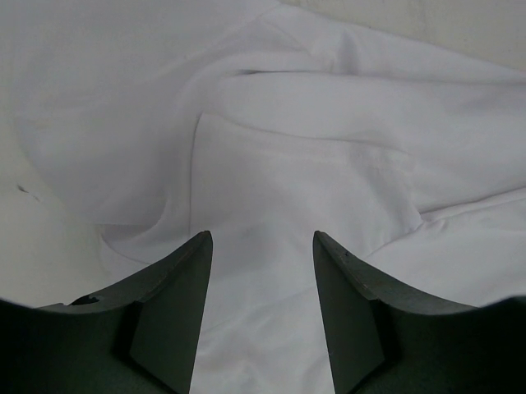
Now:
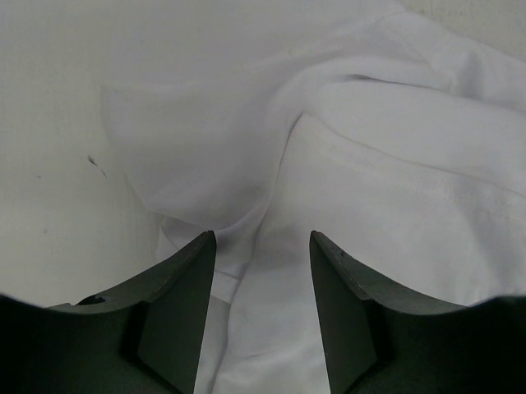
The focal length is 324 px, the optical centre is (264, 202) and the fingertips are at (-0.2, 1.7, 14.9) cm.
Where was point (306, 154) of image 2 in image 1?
[214, 147]
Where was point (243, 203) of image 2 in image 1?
[163, 200]
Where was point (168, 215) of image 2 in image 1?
[102, 222]
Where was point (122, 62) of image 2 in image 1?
[29, 93]
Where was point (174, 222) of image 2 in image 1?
[113, 228]
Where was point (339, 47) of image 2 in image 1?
[226, 46]
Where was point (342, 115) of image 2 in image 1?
[239, 107]
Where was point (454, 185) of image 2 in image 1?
[348, 151]
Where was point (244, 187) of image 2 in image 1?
[164, 187]
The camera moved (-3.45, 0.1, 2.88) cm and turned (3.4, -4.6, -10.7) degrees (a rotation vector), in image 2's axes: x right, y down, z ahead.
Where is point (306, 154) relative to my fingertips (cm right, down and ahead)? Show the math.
Match in image 1: (214, 147)
Lens distortion: small
Corrected for the turn = (214, 147) rotated by (-3.4, 4.6, 10.7) degrees = (250, 161)
Parallax in x = 250 - 306 = -56 px
Pixels from centre = 250 - 264 = -14 px
Depth = (focal length × move right - pixels from centre × move ahead) / parallax = (324 × (-3.45) - (-14) × 2.88) / (-56) = (-1117.8 - (-40.32)) / (-56) = -1077.48 / (-56) = 19.2 cm
Right of the camera = (x - centre x) × depth / focal length = (306 - 264) × 19.2 / 324 = 2.5 cm
Down from the camera = (y - centre y) × depth / focal length = (154 - 202) × 19.2 / 324 = -2.8 cm
Offset = (right, down, depth) - fingertips = (2.5, -2.8, 19.2) - (-0.2, 1.7, 14.9) = (2.7, -4.5, 4.3) cm
Between the fingers? no
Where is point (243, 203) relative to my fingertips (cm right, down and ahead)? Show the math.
Match in image 1: (163, 200)
Lens distortion: small
Corrected for the turn = (163, 200) rotated by (-3.4, 4.6, 10.7) degrees = (191, 203)
Parallax in x = 191 - 243 = -52 px
Pixels from centre = 191 - 264 = -73 px
Depth = (focal length × move right - pixels from centre × move ahead) / parallax = (324 × (-3.45) - (-73) × 2.88) / (-52) = (-1117.8 - (-210.24)) / (-52) = -907.56 / (-52) = 17.5 cm
Right of the camera = (x - centre x) × depth / focal length = (243 - 264) × 17.5 / 324 = -1.1 cm
Down from the camera = (y - centre y) × depth / focal length = (203 - 202) × 17.5 / 324 = 0.1 cm
Offset = (right, down, depth) - fingertips = (-1.1, 0.1, 17.5) - (-0.2, 1.7, 14.9) = (-0.9, -1.6, 2.6) cm
Between the fingers? no
